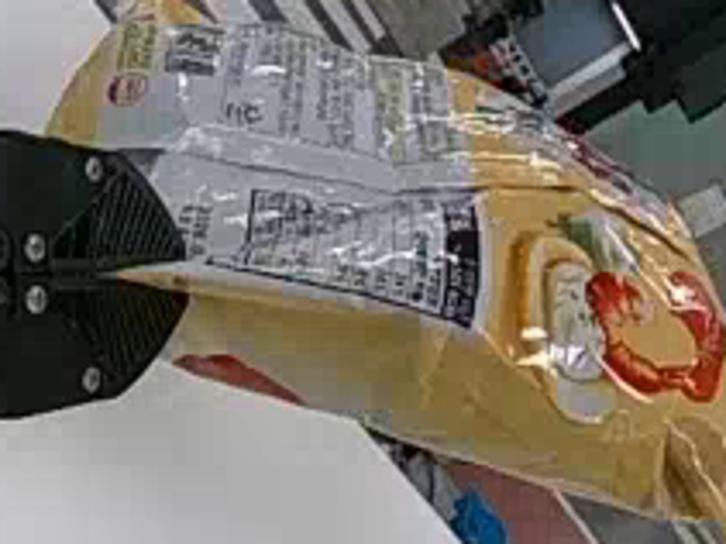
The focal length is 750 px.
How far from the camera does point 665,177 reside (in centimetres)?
206.1

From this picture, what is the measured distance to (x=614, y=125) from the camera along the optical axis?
6.758 ft

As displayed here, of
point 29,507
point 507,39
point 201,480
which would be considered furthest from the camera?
point 507,39

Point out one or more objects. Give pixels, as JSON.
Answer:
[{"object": "yellow bag", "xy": [366, 228]}]

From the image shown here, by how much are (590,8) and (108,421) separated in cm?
1355.7

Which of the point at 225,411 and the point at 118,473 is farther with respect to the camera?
the point at 225,411

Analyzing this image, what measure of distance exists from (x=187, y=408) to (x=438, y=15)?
6.388 meters

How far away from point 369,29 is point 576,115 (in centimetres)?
446.5

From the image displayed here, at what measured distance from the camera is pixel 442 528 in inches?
27.13

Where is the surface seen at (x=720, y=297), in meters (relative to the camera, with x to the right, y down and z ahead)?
(1.065, 0.077, 2.149)

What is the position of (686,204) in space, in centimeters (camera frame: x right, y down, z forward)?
(91.9, -19.1, 205.8)

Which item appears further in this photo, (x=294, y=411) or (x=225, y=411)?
(x=294, y=411)

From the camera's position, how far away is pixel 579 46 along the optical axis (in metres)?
12.743

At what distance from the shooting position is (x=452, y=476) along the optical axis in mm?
2618

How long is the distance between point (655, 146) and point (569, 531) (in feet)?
7.120

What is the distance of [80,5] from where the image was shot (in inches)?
21.06

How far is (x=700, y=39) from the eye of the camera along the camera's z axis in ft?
3.976

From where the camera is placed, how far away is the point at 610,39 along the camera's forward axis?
41.261ft
